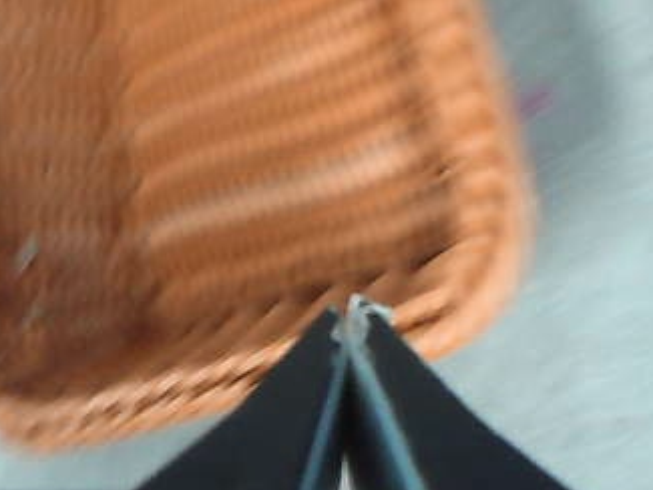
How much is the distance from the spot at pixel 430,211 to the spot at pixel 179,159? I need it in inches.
4 inches
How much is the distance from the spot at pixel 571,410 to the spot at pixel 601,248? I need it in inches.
2 inches
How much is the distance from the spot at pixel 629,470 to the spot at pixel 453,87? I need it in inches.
5 inches
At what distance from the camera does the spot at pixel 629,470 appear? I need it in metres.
0.25 metres
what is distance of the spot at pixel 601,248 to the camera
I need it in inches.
10 inches
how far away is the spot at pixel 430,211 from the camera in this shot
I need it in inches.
11 inches
